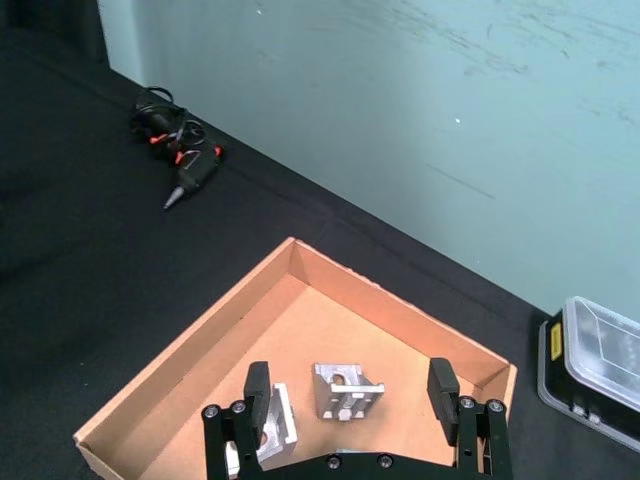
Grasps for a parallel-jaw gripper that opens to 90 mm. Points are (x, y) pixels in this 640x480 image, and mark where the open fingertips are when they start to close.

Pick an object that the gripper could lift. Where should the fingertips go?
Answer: [[289, 398], [395, 403]]

